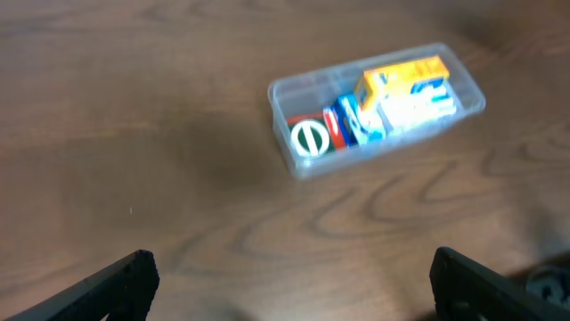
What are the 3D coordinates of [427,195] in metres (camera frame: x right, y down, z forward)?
(0.230, 0.056, 0.472)

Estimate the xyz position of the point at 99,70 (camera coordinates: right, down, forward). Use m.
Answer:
(-0.325, -0.156, 0.495)

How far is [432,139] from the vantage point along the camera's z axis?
1.691 feet

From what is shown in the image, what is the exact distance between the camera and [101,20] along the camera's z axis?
53.6 cm

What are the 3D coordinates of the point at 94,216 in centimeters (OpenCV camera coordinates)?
(-27.1, 7.7, 40.4)

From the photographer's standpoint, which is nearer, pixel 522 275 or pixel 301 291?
pixel 301 291

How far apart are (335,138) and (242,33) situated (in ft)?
0.950

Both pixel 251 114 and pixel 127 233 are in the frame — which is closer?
pixel 127 233

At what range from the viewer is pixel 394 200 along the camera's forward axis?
46.2 cm

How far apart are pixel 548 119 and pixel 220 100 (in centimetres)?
63.0

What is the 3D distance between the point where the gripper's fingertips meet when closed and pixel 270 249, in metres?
0.332

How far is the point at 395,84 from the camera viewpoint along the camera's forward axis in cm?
44.2

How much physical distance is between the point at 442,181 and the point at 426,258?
5.27 inches

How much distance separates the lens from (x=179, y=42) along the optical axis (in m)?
0.536

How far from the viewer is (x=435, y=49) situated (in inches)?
18.38

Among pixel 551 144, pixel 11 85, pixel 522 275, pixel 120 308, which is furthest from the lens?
pixel 551 144

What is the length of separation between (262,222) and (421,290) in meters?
0.250

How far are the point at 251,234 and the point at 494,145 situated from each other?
464mm

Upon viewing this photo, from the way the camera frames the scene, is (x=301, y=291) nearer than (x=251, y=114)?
Yes

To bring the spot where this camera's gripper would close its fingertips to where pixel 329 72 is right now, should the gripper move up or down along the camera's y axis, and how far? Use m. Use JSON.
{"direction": "up", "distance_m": 0.164}

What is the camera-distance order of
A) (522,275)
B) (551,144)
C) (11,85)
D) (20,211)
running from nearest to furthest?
1. (20,211)
2. (522,275)
3. (11,85)
4. (551,144)

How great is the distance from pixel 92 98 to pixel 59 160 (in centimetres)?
11.3

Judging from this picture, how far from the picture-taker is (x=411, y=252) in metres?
0.433

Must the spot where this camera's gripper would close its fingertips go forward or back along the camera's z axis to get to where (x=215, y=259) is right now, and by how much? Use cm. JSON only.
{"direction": "forward", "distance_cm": 30.4}

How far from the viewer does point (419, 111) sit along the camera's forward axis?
0.463 meters

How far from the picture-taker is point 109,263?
1.258 ft

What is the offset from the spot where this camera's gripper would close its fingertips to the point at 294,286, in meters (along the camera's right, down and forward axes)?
(0.011, 0.139, 0.302)
